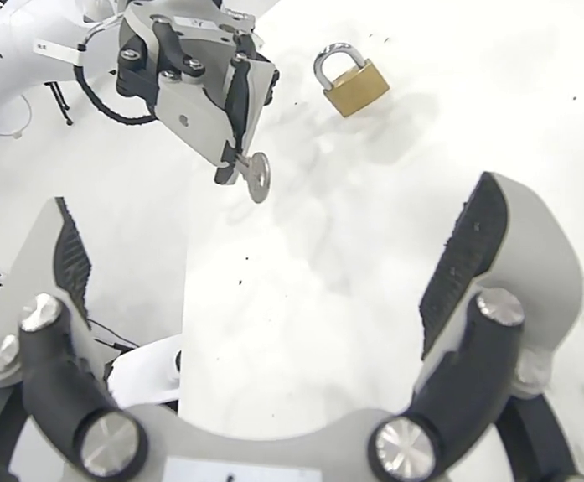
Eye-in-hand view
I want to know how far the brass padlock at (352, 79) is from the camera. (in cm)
approximately 31.0 cm
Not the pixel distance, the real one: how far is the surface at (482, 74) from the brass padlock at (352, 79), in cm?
approximately 9.0 cm
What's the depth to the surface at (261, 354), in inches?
approximately 11.4 in
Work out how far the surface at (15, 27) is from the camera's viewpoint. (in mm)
approximately 305 mm
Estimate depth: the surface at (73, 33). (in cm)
approximately 29.8 cm
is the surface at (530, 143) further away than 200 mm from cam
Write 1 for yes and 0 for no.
1
